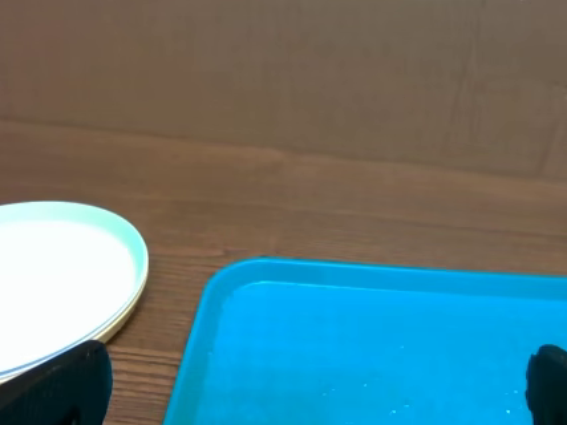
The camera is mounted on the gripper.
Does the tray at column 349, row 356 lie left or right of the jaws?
Right

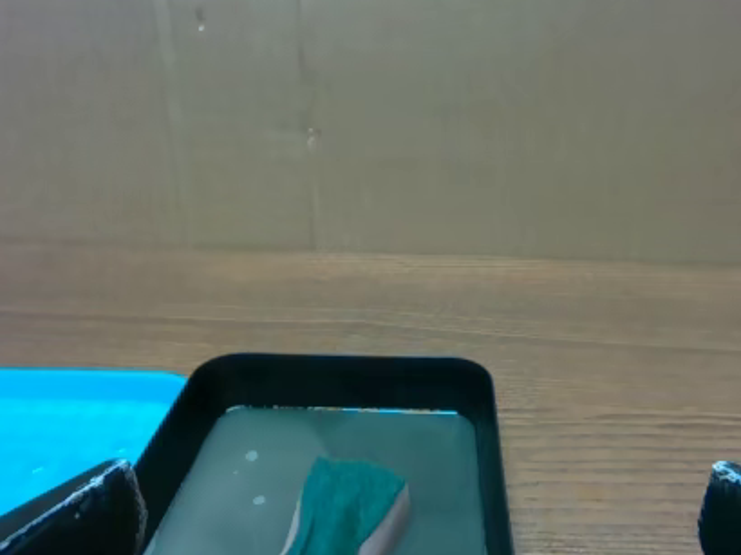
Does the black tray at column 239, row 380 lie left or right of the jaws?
Left

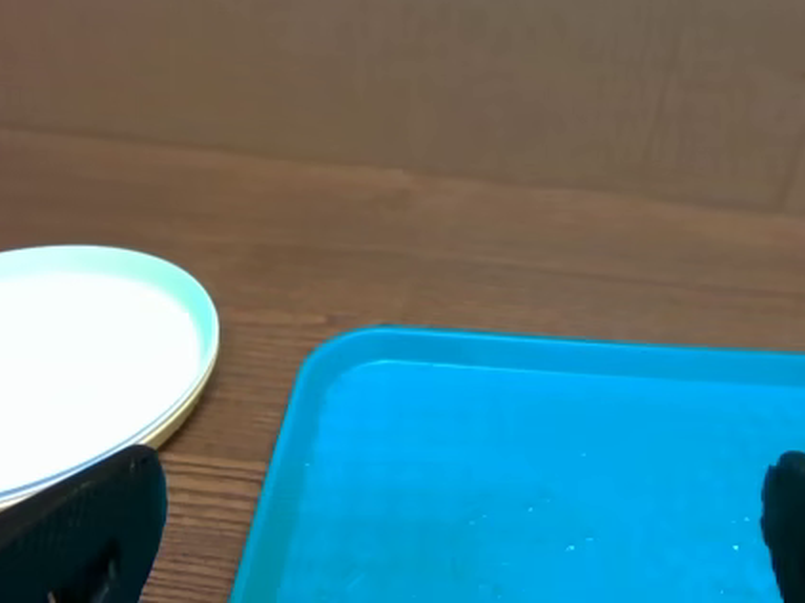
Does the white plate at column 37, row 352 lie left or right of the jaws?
Left

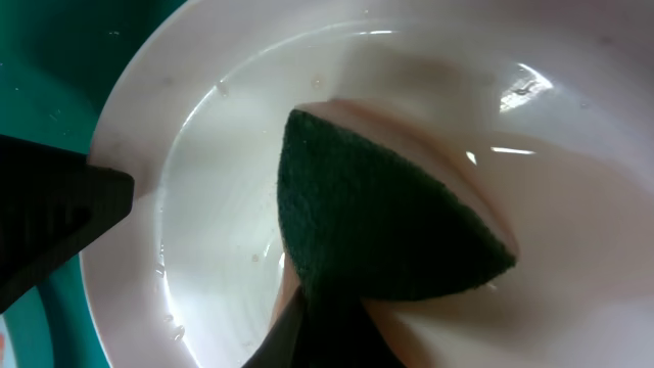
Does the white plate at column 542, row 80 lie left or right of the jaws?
Right

